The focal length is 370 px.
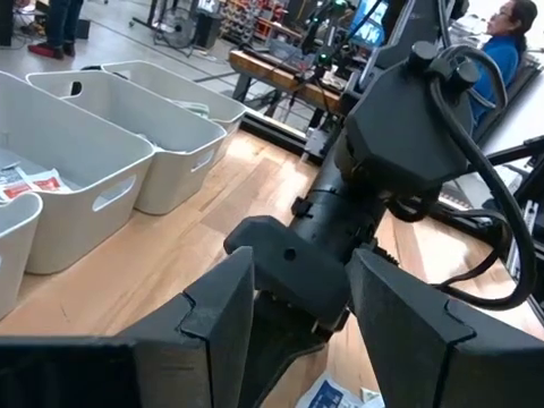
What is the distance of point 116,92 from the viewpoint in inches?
19.53

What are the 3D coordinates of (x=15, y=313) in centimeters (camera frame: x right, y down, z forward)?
(-17.1, 7.3, 24.1)

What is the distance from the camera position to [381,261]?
9.5 cm

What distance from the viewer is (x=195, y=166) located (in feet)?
1.333

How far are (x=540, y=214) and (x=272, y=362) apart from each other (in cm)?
74.0

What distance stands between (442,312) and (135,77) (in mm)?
634

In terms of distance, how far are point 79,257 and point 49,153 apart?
15.1 cm

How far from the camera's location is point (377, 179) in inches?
7.91

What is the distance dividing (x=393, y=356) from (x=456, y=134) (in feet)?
0.450

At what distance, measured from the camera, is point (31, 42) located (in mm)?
3143

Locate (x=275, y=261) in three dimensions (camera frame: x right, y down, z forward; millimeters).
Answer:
(2, 26, 166)

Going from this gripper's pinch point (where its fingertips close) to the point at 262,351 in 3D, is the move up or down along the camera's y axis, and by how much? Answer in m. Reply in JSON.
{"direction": "down", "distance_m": 0.063}

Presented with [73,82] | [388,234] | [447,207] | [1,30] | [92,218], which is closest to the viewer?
[92,218]

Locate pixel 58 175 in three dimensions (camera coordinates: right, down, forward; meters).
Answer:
(-0.221, -0.030, 0.377)

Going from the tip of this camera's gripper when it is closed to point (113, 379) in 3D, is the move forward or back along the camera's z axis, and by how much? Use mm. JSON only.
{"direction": "back", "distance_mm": 74}

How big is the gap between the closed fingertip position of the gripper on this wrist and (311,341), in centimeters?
10.7

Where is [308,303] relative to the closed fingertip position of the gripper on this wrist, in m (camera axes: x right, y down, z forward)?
(0.006, 0.024, 0.052)

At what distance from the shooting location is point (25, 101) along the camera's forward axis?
369mm

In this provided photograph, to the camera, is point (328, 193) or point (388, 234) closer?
point (328, 193)

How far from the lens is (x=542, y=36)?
2.857 metres

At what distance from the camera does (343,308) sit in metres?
0.165

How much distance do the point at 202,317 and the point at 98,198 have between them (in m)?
0.255

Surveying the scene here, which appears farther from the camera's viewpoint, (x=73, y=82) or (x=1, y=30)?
(x=1, y=30)

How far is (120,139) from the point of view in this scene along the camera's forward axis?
1.176 ft

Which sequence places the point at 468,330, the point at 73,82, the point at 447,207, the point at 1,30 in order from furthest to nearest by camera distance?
1. the point at 1,30
2. the point at 447,207
3. the point at 73,82
4. the point at 468,330

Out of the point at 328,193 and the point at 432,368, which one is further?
the point at 328,193

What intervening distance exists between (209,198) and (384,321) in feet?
1.344
